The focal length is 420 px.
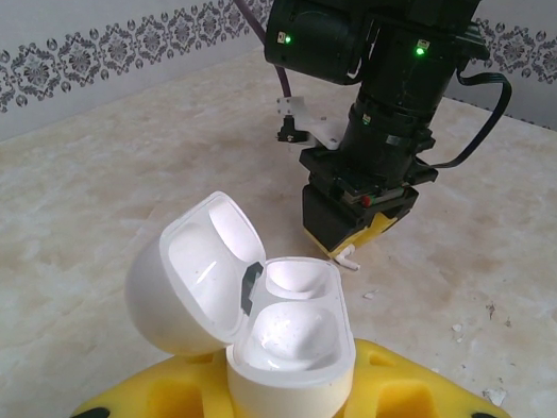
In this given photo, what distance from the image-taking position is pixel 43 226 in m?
0.413

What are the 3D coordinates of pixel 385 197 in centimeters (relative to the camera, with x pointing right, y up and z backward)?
(8.0, 0.9, -31.2)

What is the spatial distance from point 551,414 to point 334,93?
20.54 inches

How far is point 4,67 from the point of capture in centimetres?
50.7

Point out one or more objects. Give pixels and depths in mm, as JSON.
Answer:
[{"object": "charging case", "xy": [292, 349], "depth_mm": 71}]

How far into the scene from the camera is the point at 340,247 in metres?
0.344

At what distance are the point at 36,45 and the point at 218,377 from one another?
23.13 inches

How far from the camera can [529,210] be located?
447mm

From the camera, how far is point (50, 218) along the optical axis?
16.61 inches

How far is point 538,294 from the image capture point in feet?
1.165

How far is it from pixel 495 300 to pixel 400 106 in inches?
7.62

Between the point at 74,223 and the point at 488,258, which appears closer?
the point at 488,258

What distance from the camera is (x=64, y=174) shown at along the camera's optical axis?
1.579ft

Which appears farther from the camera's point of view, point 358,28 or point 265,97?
point 265,97

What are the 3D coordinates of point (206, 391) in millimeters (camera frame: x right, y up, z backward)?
(-12, -29, -67)

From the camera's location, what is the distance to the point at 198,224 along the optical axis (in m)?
0.081

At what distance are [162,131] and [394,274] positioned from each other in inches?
14.29

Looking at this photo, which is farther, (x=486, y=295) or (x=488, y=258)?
(x=488, y=258)
